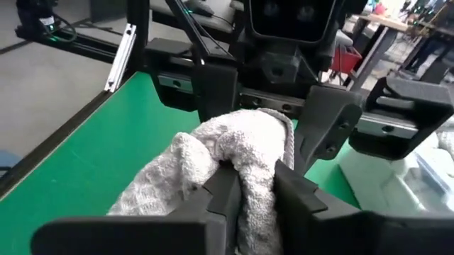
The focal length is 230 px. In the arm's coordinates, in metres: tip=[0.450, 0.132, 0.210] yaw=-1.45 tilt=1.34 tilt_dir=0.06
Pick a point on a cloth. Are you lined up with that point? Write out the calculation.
Cloth: at (227, 153)
Where the gripper would land if lowered straight down: (252, 167)
Offset right in the picture ≈ -0.015 m
Offset up in the picture ≈ -0.006 m, ignoring height (the point only appears above the landing spot because of the viewpoint)
Picture right, in the arm's axes = (cos(yaw), sin(yaw)) = (cos(-1.45), sin(-1.45)) = (0.121, -0.993)
Picture up, in the arm's axes = (-sin(yaw), cos(yaw)) = (0.993, 0.121)
Move = offset right × picture right + offset up × picture up = -0.015 × (0.121, -0.993) + (-0.006) × (0.993, 0.121) = (-0.008, 0.014) m
New position = tip + move = (0.450, 0.132) + (-0.008, 0.014) = (0.442, 0.146) m
Distance to move = √((-0.008)² + 0.014²) = 0.016 m
Lined up (within 0.02 m)? 0.016 < 0.02, so yes
